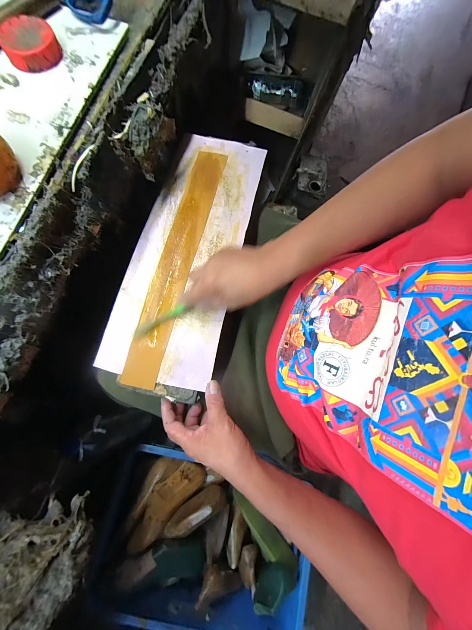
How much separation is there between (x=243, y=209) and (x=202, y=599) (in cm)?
83.0

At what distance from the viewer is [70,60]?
0.340 metres

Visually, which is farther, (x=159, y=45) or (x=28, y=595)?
(x=159, y=45)

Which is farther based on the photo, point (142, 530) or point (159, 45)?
point (142, 530)

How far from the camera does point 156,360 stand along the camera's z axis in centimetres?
37.6

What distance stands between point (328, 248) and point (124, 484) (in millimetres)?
728

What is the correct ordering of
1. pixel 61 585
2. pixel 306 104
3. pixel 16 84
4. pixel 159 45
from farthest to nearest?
1. pixel 306 104
2. pixel 159 45
3. pixel 16 84
4. pixel 61 585

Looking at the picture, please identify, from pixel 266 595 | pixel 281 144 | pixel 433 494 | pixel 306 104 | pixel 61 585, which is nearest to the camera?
pixel 433 494

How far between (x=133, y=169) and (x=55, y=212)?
0.472 feet

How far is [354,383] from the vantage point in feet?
0.802

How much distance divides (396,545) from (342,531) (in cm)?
11.9

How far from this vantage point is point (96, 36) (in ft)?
1.160

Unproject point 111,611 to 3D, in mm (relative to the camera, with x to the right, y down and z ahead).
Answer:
(-273, 650, 538)

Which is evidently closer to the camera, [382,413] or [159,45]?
[382,413]

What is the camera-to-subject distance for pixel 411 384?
0.191 meters

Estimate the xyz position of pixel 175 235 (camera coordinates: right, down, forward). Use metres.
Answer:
(-0.105, -0.135, 0.437)

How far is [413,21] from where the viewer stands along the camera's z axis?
1475 mm

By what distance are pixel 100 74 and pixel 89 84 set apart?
23mm

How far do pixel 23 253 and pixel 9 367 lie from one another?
0.424 ft

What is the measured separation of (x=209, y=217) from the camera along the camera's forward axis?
1.480ft

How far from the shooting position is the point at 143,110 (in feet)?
1.211

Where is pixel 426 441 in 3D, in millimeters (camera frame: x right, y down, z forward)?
(127, 85, 176)

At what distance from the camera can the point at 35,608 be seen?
0.707 ft
